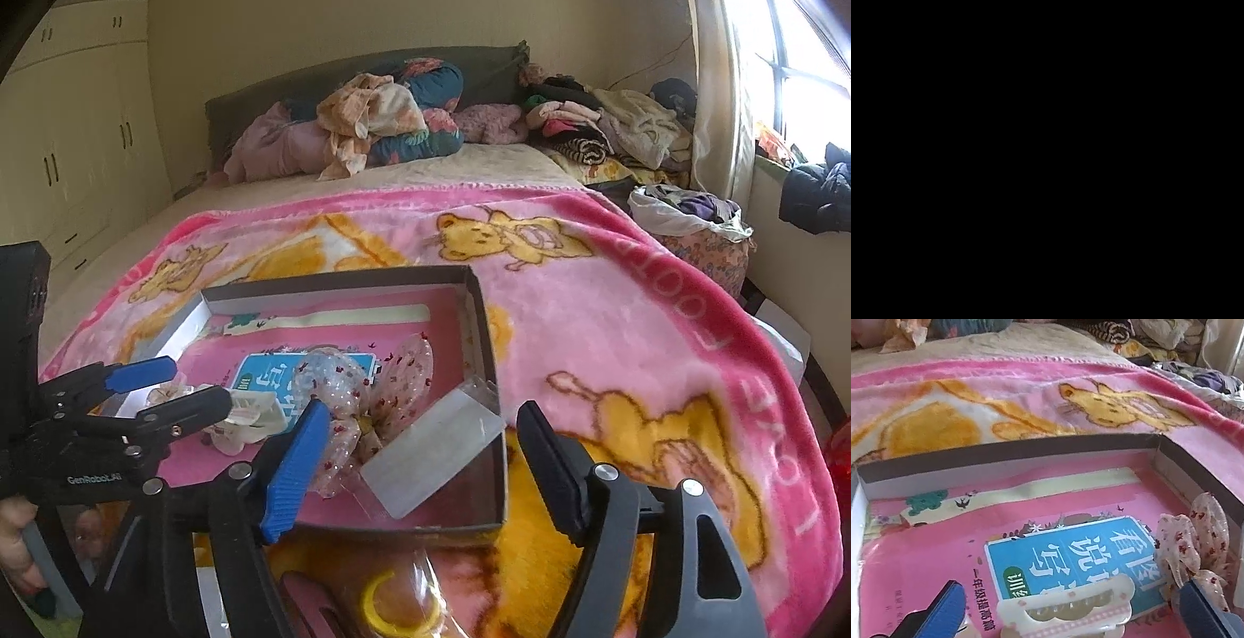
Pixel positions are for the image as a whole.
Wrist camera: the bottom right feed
Query: Point (926, 483) closer than the clip @ (1064, 625)? True or false?
Result: False
Query: Distance of point (1177, 428) relative to the clip @ (1064, 625)?
Result: 38.1 cm
Query: Can you see whether point (1010, 491) or point (985, 383) is farther from the camera?
Result: Point (985, 383)
Query: how far behind point (1177, 428), depth-wise, is point (1219, 368)?
Result: 101.0 cm
Query: What is the true 3D distance from point (926, 483) to point (1219, 368)?
Result: 177.4 cm
